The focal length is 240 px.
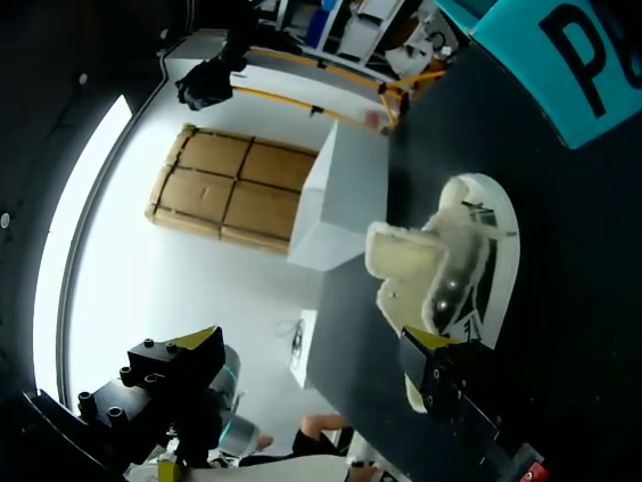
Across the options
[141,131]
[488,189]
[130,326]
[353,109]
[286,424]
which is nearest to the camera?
[488,189]

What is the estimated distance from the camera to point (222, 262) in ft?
4.916

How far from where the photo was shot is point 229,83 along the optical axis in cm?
116.8

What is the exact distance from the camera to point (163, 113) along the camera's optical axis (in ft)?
5.434

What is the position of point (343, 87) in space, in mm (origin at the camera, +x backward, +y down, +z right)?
(-1905, -1427, 215)

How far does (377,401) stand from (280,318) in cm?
127.9

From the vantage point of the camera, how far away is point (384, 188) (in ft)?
1.681

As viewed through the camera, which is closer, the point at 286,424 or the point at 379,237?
the point at 379,237

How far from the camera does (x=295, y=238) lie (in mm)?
797

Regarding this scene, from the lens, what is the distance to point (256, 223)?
1496 mm

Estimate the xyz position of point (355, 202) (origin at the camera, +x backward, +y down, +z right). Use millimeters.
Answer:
(-478, -78, 70)

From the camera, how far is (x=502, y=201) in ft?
0.613

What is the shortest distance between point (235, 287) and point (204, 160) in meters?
0.930

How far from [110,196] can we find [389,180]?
2027mm

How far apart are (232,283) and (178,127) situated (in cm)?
144.2

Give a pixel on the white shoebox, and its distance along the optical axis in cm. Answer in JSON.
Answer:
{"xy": [340, 204], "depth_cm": 46.5}

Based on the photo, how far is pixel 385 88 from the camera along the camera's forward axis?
175.4 centimetres

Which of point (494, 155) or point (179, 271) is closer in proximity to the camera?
point (494, 155)
